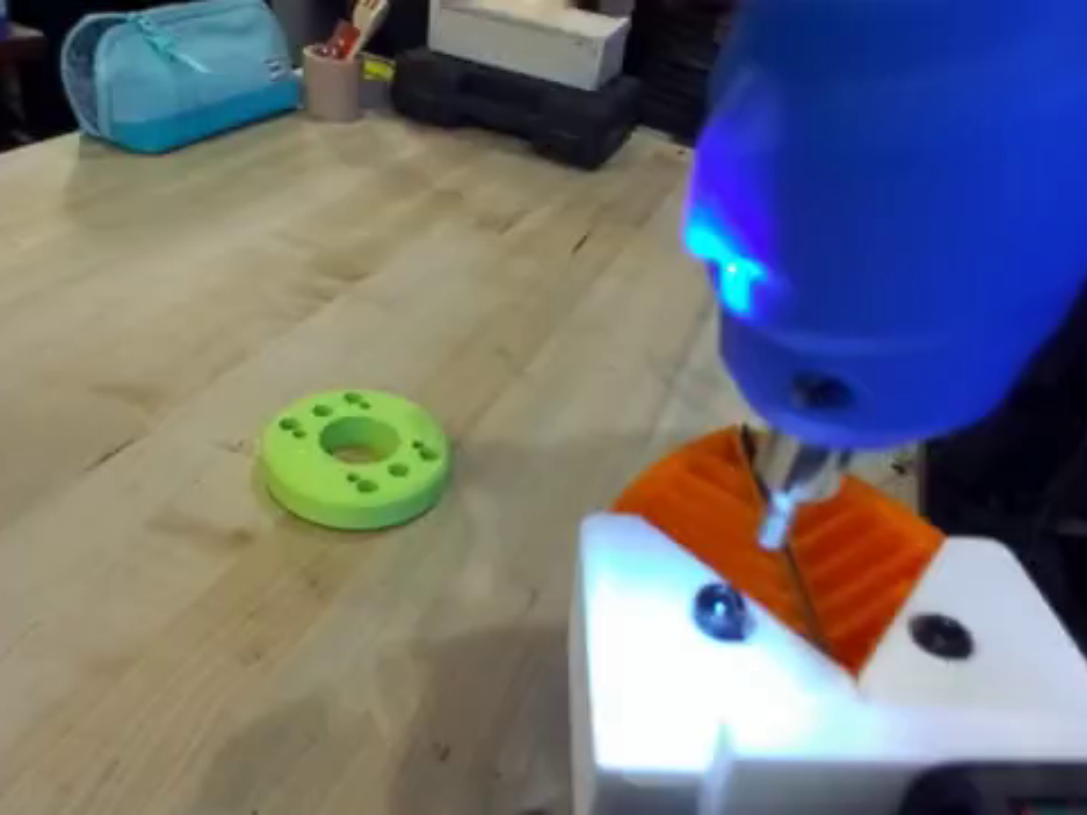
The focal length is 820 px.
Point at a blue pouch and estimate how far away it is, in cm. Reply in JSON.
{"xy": [175, 69], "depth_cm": 68.0}
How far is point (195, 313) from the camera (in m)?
0.51
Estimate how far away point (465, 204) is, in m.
0.71
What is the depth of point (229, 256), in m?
0.57
